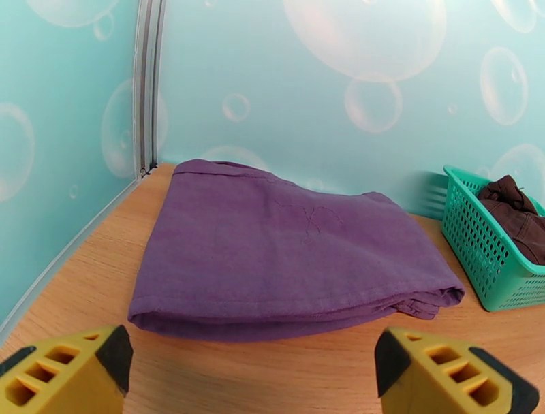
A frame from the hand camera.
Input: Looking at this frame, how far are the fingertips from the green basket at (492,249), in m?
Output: 0.331 metres
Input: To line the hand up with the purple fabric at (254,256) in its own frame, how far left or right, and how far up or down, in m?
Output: 0.003 metres to the left, 0.076 metres down
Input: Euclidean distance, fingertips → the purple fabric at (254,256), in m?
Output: 0.174 metres
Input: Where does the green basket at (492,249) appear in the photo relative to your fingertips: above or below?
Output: above
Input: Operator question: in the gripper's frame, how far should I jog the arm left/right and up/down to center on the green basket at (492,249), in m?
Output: 0.290 metres to the right, 0.076 metres down
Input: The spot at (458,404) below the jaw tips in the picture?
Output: yes
